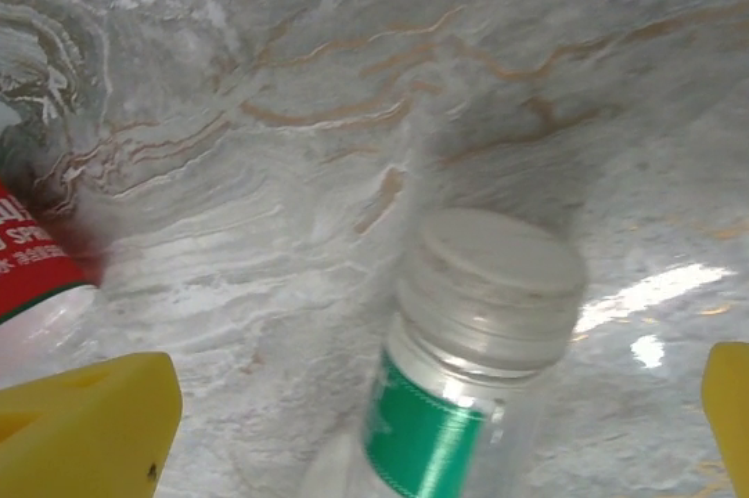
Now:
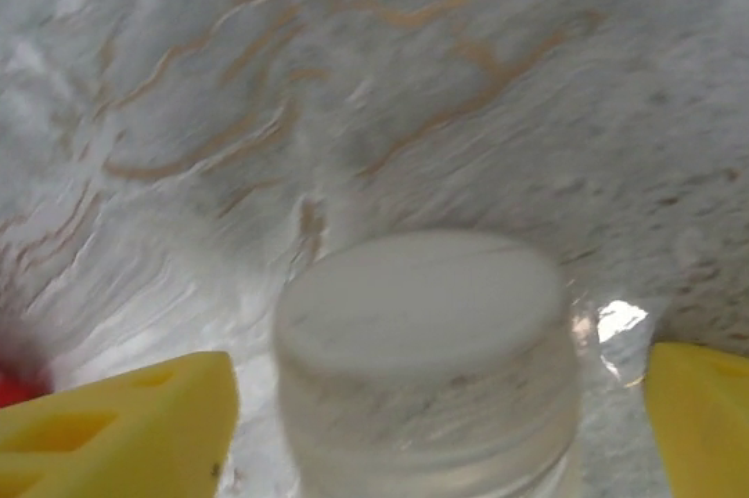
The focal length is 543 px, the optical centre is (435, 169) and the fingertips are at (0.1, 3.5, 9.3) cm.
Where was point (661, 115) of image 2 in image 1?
[640, 175]
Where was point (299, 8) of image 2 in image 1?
[436, 46]
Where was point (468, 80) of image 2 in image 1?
[530, 123]
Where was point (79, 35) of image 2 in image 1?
[262, 11]
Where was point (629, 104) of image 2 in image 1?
[624, 164]
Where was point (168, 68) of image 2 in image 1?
[323, 53]
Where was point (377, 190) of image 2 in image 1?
[446, 174]
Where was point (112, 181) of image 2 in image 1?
[244, 117]
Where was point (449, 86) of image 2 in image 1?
[517, 123]
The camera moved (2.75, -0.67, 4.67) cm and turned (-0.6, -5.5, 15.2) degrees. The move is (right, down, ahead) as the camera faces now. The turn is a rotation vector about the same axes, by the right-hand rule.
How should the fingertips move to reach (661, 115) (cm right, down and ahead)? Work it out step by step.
In image 1: (640, 175)
Lens distortion: small
Corrected for the turn = (640, 175) rotated by (0.6, 5.5, -15.2) degrees = (695, 106)
Parallax in x = 695 - 661 = 34 px
Pixels from centre = 695 - 435 = 260 px
Depth = (focal length * move right - pixels from centre * move ahead) / parallax = (543 * 2.75 - 260 * 4.67) / 34 = (1493.25 - 1214.2) / 34 = 279.05 / 34 = 8.2 cm
Right of the camera = (x - centre x) * depth / focal length = (661 - 435) * 8.2 / 543 = 3.4 cm
Down from the camera = (y - centre y) * depth / focal length = (115 - 169) * 8.2 / 543 = -0.8 cm
Offset = (right, down, depth) - fingertips = (3.4, -0.8, 8.2) - (0.1, 3.5, 9.3) = (3.3, -4.3, -1.1) cm
Between the fingers? no
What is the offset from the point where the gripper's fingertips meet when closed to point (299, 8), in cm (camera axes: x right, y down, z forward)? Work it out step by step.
In image 1: (436, 46)
Lens distortion: small
Corrected for the turn = (436, 46) rotated by (0.6, 5.5, -15.2) degrees = (454, 37)
Parallax in x = 454 - 299 = 155 px
Pixels from centre = 454 - 435 = 19 px
Depth = (focal length * move right - pixels from centre * move ahead) / parallax = (543 * 2.75 - 19 * 4.67) / 155 = (1493.25 - 88.73) / 155 = 1404.52 / 155 = 9.1 cm
Right of the camera = (x - centre x) * depth / focal length = (299 - 435) * 9.1 / 543 = -2.3 cm
Down from the camera = (y - centre y) * depth / focal length = (8 - 169) * 9.1 / 543 = -2.7 cm
Offset = (right, down, depth) - fingertips = (-2.3, -2.7, 9.1) - (0.1, 3.5, 9.3) = (-2.4, -6.2, -0.2) cm
Between the fingers? no
